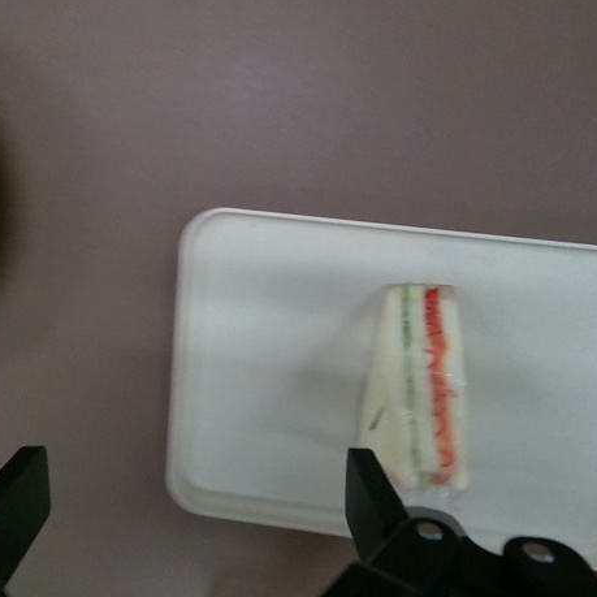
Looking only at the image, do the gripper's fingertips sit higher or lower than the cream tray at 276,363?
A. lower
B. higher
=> A
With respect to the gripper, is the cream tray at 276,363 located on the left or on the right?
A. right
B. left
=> A
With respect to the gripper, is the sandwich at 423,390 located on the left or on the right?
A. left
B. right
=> B
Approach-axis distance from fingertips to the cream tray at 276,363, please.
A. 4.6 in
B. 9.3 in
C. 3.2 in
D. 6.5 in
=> B
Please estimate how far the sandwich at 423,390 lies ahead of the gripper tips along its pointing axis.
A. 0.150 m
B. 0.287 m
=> A
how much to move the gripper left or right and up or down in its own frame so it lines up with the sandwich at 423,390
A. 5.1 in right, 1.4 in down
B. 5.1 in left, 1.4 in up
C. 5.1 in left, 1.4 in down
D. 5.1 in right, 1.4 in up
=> A
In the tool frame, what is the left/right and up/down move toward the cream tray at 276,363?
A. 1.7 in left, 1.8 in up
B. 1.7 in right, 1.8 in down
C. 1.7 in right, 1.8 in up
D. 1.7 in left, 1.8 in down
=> B
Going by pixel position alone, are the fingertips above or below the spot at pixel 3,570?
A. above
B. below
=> A
